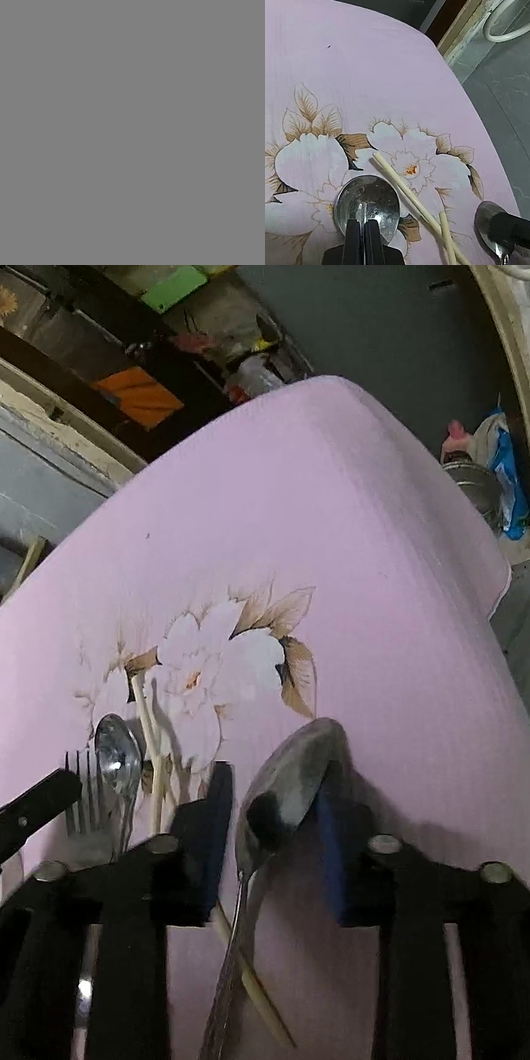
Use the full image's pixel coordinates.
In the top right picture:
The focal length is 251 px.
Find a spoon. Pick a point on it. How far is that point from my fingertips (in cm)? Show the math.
Where the fingertips would meet: pixel (360, 228), depth ~ 13.1 cm
Spoon: pixel (368, 202), depth ~ 14.6 cm
Ahead = object depth - fingertip depth = 14.6 - 13.1 = 1.5 cm
Right of the fingertips ~ 0.5 cm
Down from the fingertips ~ -1.2 cm
Distance = sqrt(ahead**2 + right**2 + down**2) = sqrt(1.5**2 + 0.5**2 + (-1.2)**2) = 2.0 cm
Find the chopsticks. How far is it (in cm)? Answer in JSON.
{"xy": [406, 191], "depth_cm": 17.6}
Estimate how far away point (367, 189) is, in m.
0.15
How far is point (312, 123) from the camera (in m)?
0.18
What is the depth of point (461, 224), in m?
0.18
